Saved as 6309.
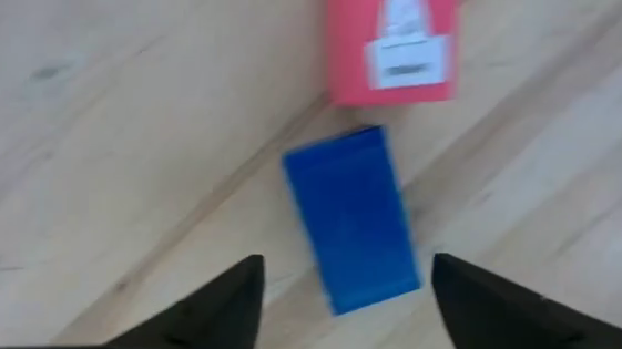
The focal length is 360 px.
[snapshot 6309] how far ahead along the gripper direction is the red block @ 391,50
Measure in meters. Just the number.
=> 0.006
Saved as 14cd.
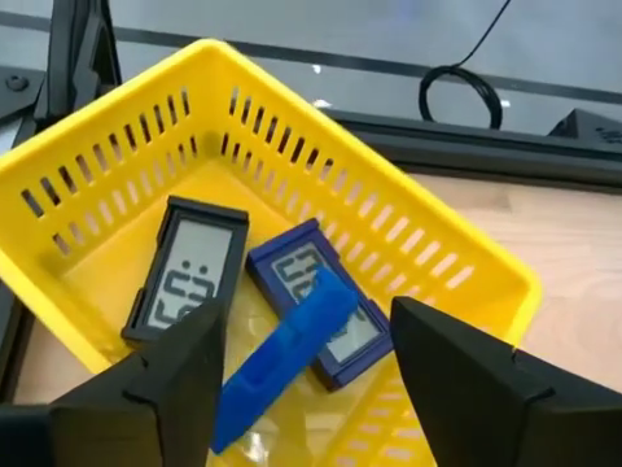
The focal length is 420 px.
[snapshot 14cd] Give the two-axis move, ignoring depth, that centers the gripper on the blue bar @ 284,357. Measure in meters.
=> left 0.005 and down 0.020
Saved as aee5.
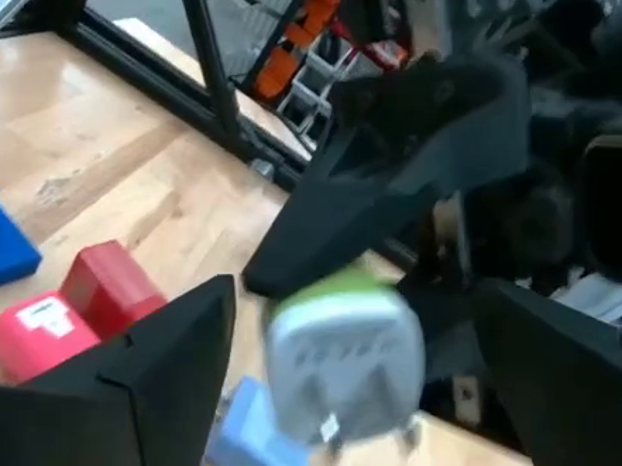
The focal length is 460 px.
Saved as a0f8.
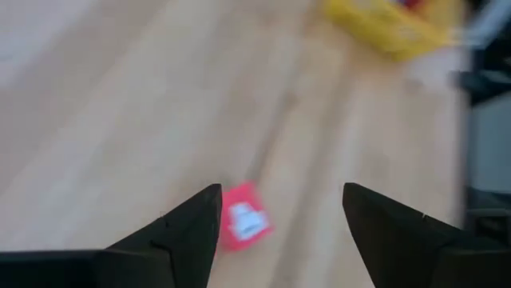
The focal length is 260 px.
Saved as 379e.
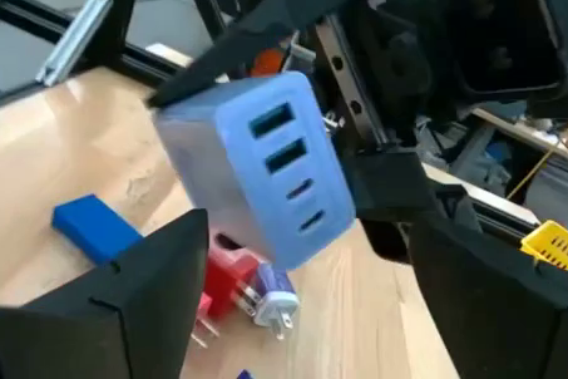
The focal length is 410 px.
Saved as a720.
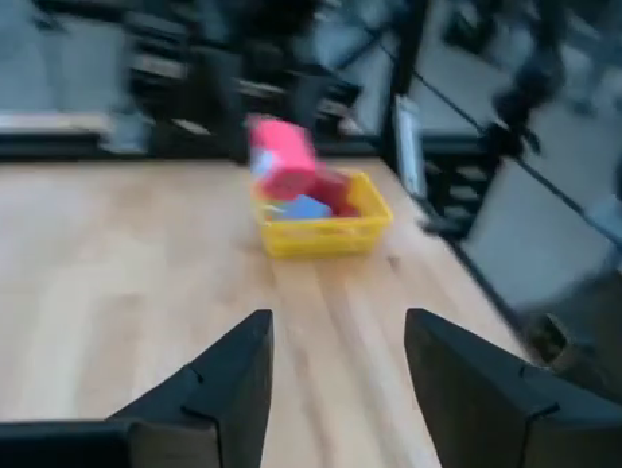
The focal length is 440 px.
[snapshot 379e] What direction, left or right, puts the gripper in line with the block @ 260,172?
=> left
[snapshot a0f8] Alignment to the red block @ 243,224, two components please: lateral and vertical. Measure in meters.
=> left 0.020 and down 0.051
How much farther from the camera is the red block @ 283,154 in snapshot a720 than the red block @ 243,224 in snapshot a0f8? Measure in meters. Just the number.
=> 0.109
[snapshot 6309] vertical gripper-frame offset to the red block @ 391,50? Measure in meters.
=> up 0.061
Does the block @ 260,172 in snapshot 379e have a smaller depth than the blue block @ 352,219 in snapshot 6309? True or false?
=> True.
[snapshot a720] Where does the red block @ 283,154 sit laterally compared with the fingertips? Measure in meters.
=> left 0.020
